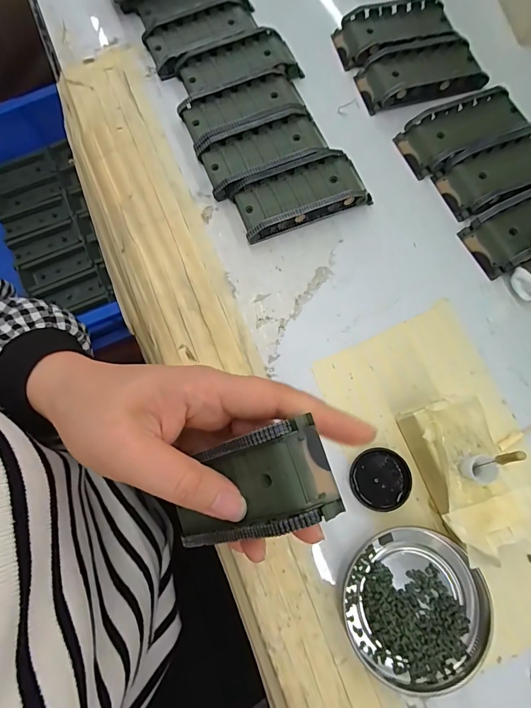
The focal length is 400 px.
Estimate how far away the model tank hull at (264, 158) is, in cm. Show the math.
Edges: (208, 177), (318, 129)
Physical span ≈ 9.1 cm
Span in the image = sqrt((318 - 208)^2 + (177 - 129)^2) = 120 px
Depth = focal length * physical span / span in the image = 400 * 9.1 / 120 = 30.3 cm
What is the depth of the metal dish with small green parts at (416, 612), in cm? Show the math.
Edges: (416, 527), (416, 696)
Physical span ≈ 9.4 cm
Span in the image = 696 - 527 = 169 px
Depth = focal length * physical span / span in the image = 400 * 9.4 / 169 = 22.2 cm
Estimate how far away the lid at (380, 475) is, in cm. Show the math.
Edges: (380, 447), (380, 512)
Physical span ≈ 3.9 cm
Span in the image = 512 - 447 = 65 px
Depth = focal length * physical span / span in the image = 400 * 3.9 / 65 = 24.0 cm
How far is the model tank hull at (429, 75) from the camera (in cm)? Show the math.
Edges: (356, 86), (474, 59)
Physical span ≈ 9.9 cm
Span in the image = sqrt((474 - 356)^2 + (86 - 59)^2) = 121 px
Depth = focal length * physical span / span in the image = 400 * 9.9 / 121 = 32.7 cm
